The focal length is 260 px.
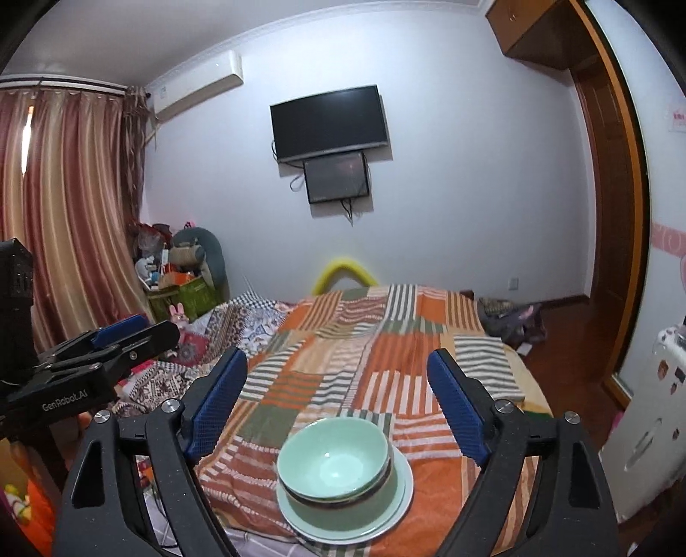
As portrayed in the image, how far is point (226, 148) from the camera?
1.678m

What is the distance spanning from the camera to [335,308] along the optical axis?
102.2 centimetres

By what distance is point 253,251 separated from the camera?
1888mm

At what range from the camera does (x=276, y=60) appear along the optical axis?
55.36 inches

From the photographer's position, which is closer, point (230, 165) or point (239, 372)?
point (239, 372)

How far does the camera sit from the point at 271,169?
1.688m

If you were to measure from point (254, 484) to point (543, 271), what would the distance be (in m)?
2.187

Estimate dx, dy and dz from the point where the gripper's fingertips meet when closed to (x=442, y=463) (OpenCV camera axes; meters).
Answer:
(0.160, 0.232, 0.179)

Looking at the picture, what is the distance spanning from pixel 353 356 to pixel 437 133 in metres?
1.558

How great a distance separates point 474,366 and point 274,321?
844 millimetres

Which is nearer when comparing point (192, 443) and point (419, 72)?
point (192, 443)

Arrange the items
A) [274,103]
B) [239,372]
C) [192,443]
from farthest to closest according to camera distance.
[274,103] → [239,372] → [192,443]

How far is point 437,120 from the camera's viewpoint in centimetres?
141.4

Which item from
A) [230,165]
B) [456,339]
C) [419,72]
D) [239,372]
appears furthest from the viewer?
[230,165]

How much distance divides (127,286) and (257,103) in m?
1.621

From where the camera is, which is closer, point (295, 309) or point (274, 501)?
point (274, 501)

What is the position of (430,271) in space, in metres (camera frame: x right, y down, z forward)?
(0.650, -0.090, 1.743)

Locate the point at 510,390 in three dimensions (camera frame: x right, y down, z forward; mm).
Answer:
(333, 200, 394)

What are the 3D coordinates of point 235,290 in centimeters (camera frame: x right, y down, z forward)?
(-79.4, 4.2, 200.8)

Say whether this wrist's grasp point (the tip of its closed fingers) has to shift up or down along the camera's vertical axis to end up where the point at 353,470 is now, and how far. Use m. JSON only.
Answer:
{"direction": "down", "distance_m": 0.218}

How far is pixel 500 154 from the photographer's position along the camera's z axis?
4.593ft

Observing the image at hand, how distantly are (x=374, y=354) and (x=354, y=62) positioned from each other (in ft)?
6.116

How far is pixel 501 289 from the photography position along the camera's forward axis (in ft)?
5.560

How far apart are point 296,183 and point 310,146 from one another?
0.273 meters

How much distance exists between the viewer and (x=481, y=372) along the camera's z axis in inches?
18.04

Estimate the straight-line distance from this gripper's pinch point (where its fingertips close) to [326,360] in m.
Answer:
0.532

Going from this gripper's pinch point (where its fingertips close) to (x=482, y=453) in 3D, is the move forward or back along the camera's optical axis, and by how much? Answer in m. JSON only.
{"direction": "back", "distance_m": 0.066}
